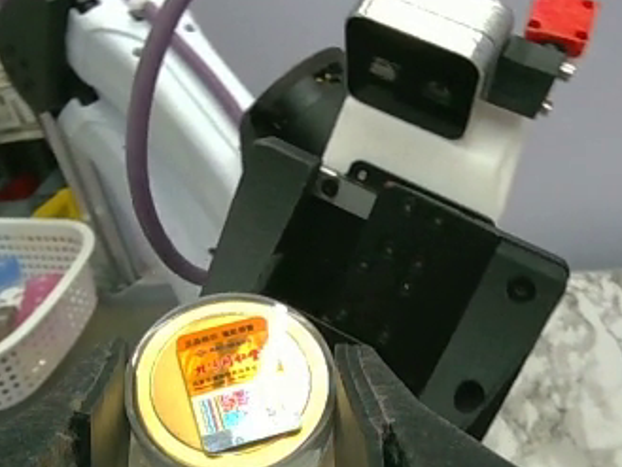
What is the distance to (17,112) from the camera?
227.9 centimetres

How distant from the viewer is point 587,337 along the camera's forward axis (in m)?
0.65

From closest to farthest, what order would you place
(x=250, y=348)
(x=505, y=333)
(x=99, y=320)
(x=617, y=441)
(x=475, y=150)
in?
(x=250, y=348)
(x=505, y=333)
(x=475, y=150)
(x=617, y=441)
(x=99, y=320)

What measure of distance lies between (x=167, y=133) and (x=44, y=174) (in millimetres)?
2486

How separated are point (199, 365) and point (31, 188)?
107.46 inches

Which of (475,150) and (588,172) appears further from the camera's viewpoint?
(588,172)

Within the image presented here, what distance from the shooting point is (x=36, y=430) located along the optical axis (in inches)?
3.67

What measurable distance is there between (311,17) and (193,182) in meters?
0.32

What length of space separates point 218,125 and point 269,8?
319 mm

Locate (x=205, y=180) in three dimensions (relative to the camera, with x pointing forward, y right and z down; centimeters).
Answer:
(38.9, -5.6, -2.7)

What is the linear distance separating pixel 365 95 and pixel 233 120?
16.2 centimetres

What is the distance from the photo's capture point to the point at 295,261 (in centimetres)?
24.8

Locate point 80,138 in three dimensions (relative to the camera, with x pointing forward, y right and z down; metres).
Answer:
(0.474, -0.148, -0.061)

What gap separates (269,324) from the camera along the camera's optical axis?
14.4 centimetres

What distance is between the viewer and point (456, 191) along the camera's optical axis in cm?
23.4

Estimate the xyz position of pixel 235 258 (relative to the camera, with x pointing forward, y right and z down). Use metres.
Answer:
(0.223, -0.023, 0.007)

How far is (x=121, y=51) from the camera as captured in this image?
1.264ft

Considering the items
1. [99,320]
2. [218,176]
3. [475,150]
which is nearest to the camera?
[475,150]

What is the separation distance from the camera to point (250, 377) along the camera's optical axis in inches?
5.39

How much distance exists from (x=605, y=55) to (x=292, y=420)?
60.1cm

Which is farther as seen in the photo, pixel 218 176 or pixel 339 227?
pixel 218 176

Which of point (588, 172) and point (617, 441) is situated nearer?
point (617, 441)

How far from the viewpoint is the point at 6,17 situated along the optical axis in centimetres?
43.0
